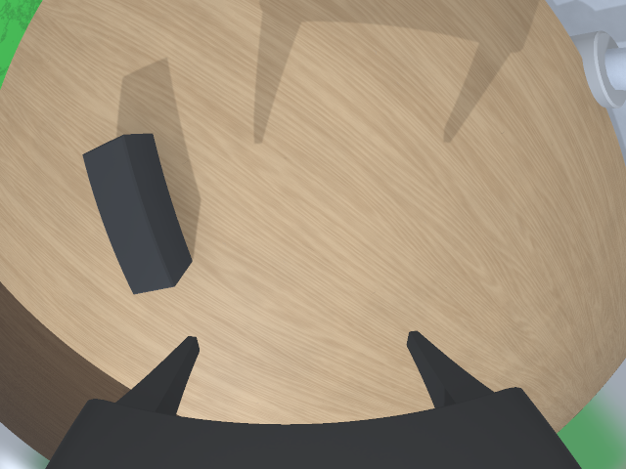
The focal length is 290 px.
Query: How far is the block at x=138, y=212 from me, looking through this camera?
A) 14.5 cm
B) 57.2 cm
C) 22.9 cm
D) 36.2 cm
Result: A) 14.5 cm
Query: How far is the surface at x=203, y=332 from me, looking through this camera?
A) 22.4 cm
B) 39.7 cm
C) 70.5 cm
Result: A) 22.4 cm
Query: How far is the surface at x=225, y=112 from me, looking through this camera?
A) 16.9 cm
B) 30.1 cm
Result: A) 16.9 cm
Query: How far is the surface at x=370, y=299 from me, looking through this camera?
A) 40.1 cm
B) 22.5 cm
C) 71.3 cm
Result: B) 22.5 cm
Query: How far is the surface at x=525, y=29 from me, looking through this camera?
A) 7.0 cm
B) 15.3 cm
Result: B) 15.3 cm
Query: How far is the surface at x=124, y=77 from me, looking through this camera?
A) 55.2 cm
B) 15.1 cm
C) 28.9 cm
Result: B) 15.1 cm
